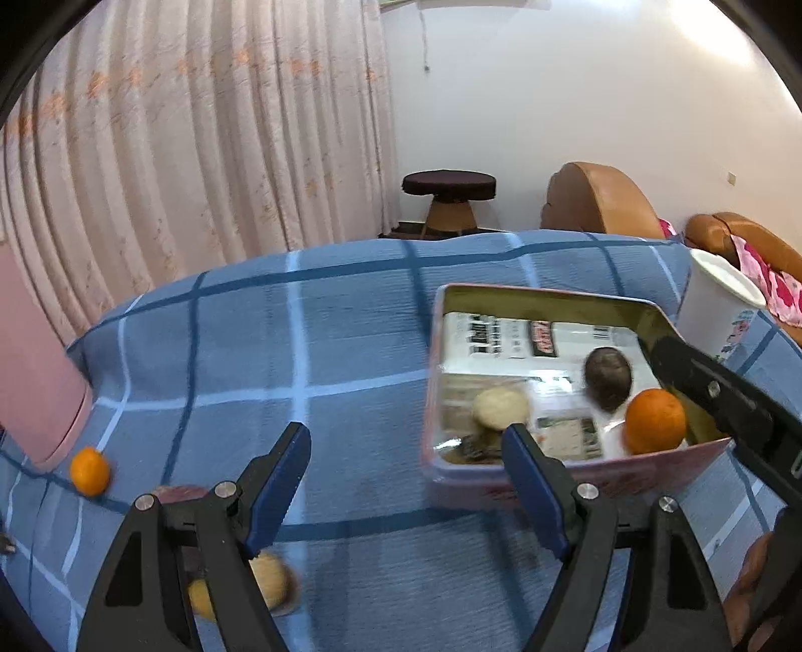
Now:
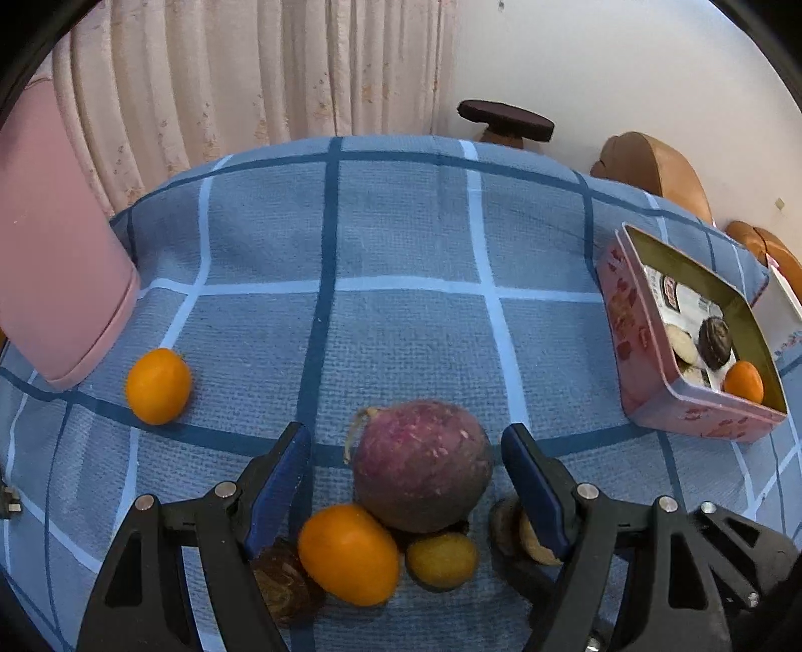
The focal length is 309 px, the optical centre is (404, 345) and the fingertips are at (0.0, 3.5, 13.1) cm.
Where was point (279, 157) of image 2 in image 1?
[163, 299]
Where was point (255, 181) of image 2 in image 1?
[149, 320]
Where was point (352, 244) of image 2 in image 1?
[206, 367]
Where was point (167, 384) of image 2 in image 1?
[91, 469]
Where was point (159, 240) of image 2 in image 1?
[101, 366]
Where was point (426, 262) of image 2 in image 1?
[253, 374]
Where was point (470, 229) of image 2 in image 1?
[292, 338]
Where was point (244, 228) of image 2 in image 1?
[145, 359]
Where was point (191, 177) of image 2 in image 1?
[114, 317]
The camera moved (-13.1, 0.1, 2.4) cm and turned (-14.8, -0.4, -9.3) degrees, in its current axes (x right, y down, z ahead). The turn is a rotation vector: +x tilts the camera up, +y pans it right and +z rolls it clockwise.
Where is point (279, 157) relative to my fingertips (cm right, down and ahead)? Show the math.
Same point in image 1: (163, 299)
Lens distortion: too large to triangulate
Estimated depth ~ 19.5 cm
Right of the camera ~ -9.8 cm
Down from the camera ~ -14.8 cm
Offset = (right, down, depth) - fingertips = (-9.8, -14.8, 19.5) - (0.0, 3.5, 13.1) = (-9.8, -18.3, 6.4) cm
Would closing now pinch that exact spot? no
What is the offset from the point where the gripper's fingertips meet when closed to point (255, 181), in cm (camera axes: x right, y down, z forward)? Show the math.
Same point in image 1: (149, 320)
Lens distortion: too large to triangulate
Estimated depth ~ 19.0 cm
Right of the camera ~ -11.3 cm
Down from the camera ~ -12.5 cm
Offset = (right, down, depth) - fingertips = (-11.3, -12.5, 19.0) - (0.0, 3.5, 13.1) = (-11.3, -16.0, 5.9) cm
Would closing now pinch that exact spot? no
